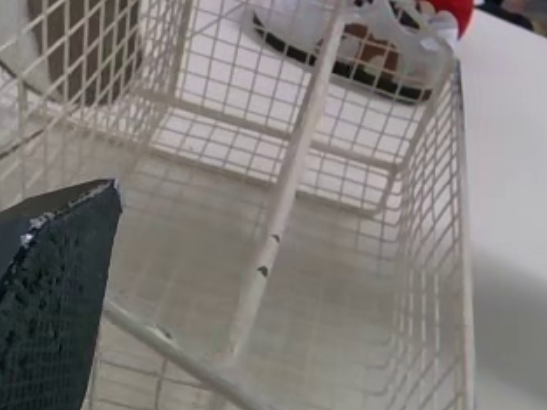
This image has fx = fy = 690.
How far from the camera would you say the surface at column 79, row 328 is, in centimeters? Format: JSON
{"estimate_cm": 8.5}
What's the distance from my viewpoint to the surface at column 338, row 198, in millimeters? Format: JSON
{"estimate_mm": 404}
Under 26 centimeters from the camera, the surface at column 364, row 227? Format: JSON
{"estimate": false}
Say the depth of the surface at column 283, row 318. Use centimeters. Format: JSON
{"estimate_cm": 32.8}
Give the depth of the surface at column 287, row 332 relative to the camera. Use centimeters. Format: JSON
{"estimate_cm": 32.4}
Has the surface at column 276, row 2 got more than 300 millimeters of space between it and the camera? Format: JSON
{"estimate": true}
